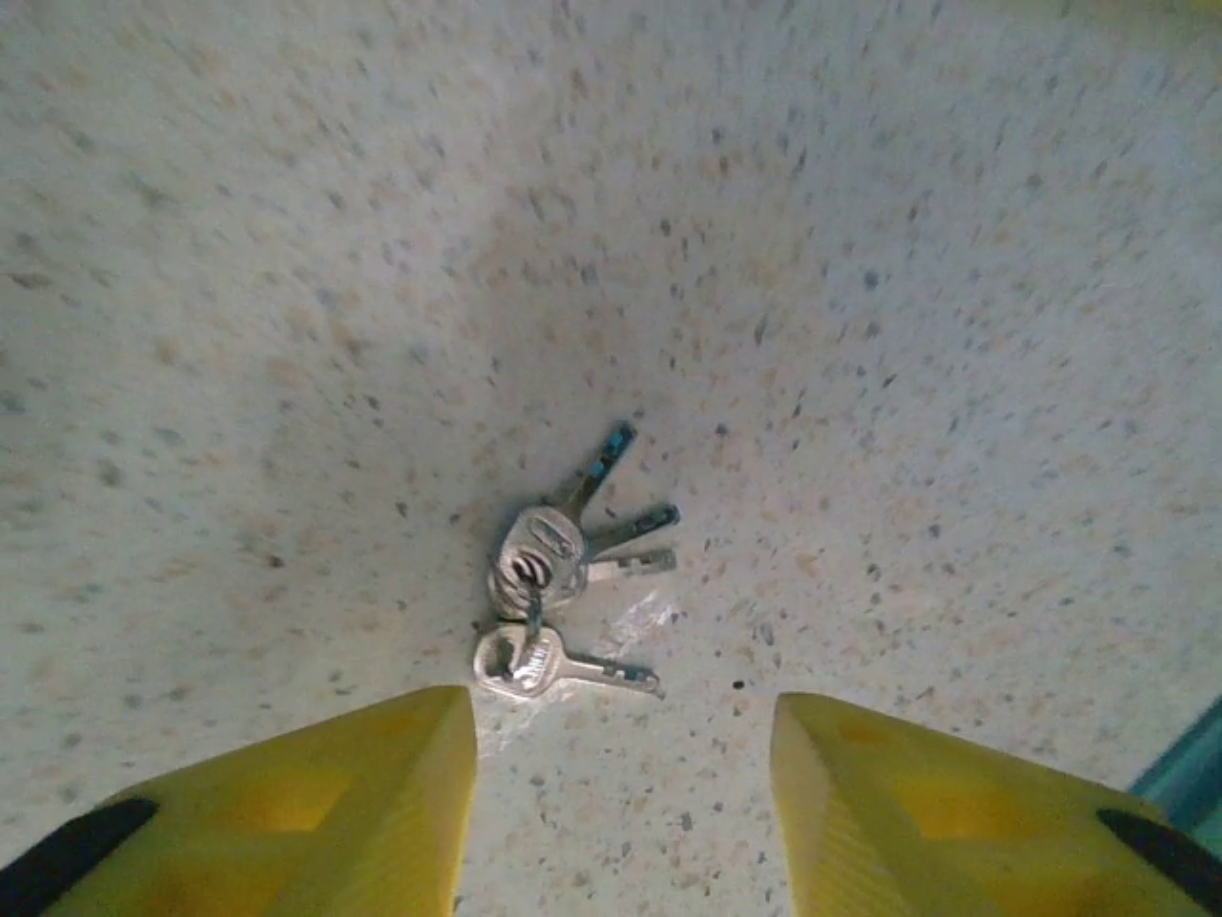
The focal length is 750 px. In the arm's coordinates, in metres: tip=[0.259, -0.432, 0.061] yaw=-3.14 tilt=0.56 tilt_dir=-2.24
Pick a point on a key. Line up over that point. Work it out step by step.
Key: at (516, 669)
Spot straight below the gripper: (530, 631)
Gap right in the image ≈ -0.003 m
Gap up in the image ≈ -0.007 m
Image right, in the arm's axes = (cos(yaw), sin(yaw)) = (cos(-3.14), sin(-3.14)) = (-1.000, -0.002)
Image up, in the arm's axes = (-sin(yaw), cos(yaw)) = (0.002, -1.000)
Move = gap right · image right + gap up · image up = -0.003 · (-1.000, -0.002) + (-0.007) · (0.002, -1.000) = (0.003, 0.007) m
New position = tip + move = (0.259, -0.432) + (0.003, 0.007) = (0.262, -0.425) m
Distance to move = √(0.003² + 0.007²) = 0.008 m
Lined up before the move (within 0.02 m)? 0.008 < 0.02, so yes
